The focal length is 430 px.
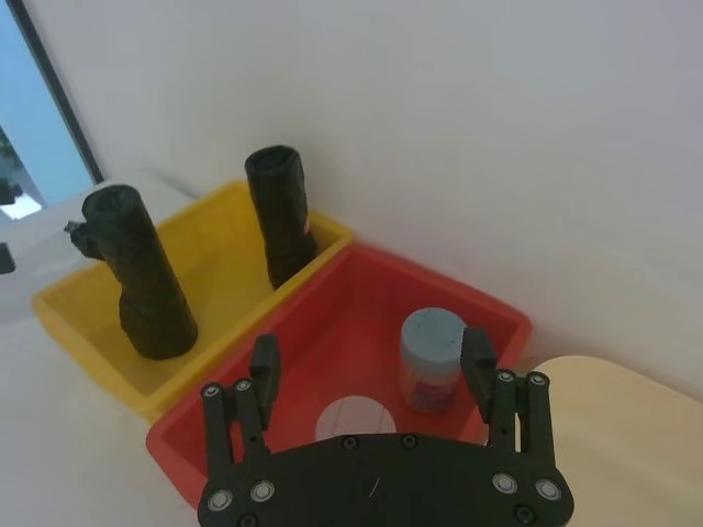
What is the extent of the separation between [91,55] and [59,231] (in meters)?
0.241

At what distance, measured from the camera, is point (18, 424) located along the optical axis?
0.367 metres

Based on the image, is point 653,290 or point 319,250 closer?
point 653,290

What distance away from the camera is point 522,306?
0.351 meters

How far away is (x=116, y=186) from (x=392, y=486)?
12.55 inches

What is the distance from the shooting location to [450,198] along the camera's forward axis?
339 millimetres

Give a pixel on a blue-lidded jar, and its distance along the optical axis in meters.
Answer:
(434, 357), 0.298 meters

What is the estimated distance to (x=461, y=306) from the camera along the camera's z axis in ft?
1.201

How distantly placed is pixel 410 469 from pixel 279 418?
0.897 feet

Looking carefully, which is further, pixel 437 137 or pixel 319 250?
pixel 319 250

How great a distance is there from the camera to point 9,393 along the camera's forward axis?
1.268 feet

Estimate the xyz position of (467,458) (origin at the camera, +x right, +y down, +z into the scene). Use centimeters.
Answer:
(2.9, 5.0, 10.9)

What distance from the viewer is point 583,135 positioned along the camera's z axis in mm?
251

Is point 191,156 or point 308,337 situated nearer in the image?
point 308,337

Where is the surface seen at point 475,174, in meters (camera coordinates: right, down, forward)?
(0.088, -0.065, 0.313)

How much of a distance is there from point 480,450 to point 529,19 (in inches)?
9.08

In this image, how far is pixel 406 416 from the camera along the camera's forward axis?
1.159 ft

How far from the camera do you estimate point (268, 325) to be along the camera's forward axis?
34.7 cm
